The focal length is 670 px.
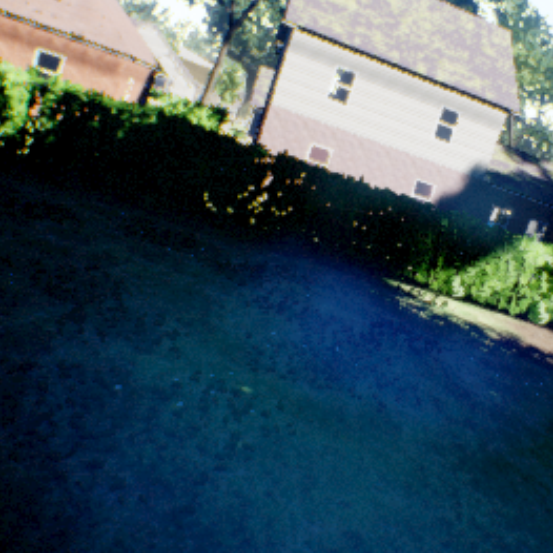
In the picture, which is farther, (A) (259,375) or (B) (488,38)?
(B) (488,38)

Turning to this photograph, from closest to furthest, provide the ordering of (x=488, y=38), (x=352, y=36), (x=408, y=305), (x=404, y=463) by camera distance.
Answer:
(x=404, y=463) → (x=408, y=305) → (x=352, y=36) → (x=488, y=38)

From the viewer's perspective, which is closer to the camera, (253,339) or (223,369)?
(223,369)

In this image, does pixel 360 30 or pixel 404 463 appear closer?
pixel 404 463

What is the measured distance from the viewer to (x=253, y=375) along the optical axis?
28.4 ft

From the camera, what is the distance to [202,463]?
6320 mm

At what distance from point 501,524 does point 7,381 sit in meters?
4.91

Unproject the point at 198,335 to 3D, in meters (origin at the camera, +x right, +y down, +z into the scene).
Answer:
(-0.96, 0.77, 9.53)

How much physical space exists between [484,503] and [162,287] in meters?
6.26

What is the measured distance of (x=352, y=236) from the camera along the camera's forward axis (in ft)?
57.1

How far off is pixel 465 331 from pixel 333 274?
139 inches

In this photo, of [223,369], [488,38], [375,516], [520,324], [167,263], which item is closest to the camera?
[375,516]

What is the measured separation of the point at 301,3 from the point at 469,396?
76.7 ft

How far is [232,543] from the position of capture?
5.30 meters

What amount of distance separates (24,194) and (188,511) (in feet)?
35.1

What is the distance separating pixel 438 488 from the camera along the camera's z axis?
6.95 m

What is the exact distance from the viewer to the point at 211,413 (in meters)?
7.34

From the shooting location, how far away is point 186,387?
25.5 feet

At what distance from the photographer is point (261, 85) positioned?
248 ft

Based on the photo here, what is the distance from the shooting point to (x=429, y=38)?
30.6 metres

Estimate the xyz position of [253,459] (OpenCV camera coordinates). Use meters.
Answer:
(-0.16, 1.72, 6.61)

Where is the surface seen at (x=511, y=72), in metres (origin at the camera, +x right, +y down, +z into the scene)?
(11.52, -10.05, 31.05)

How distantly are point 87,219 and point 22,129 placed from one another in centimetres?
403
